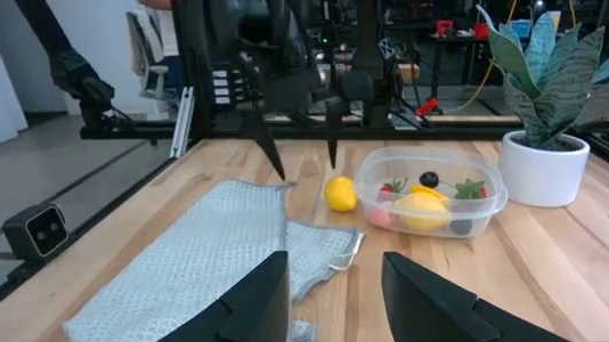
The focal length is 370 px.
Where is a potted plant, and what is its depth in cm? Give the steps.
Position in the image: (551, 73)
Edge pixels: (570, 201), (576, 25)
Apparent size = √((576 − 570)² + (201 − 25)²) = 176 px
True size ≈ 20.4 cm
Distance from the camera = focal length × true size / apparent size = 370 × 20.4 / 176 = 42.9 cm
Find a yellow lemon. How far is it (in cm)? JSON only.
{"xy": [419, 203], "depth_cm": 38.6}
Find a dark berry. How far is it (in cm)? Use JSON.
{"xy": [427, 177], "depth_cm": 49.4}
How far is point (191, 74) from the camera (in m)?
0.718
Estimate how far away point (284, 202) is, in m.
0.492
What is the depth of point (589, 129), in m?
0.661
